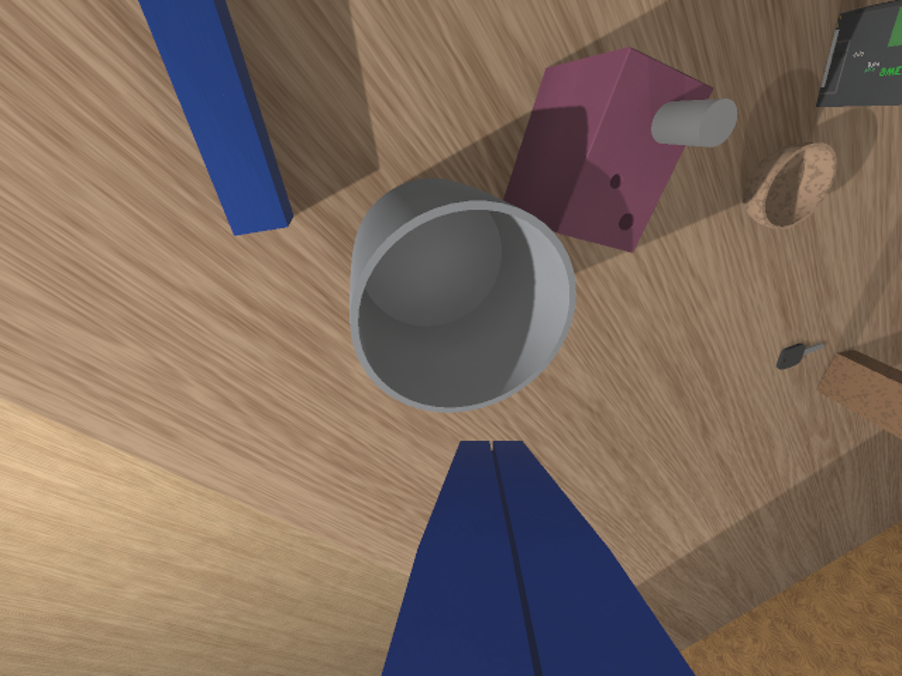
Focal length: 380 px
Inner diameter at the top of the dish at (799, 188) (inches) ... 1.9
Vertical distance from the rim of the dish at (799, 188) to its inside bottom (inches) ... 0.6
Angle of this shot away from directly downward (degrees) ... 32
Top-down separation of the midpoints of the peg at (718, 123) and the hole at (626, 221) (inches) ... 1.6
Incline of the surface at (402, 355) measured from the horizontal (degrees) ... 89
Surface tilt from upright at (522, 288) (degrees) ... 2
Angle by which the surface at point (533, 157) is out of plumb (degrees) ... 0
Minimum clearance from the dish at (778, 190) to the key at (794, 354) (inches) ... 5.8
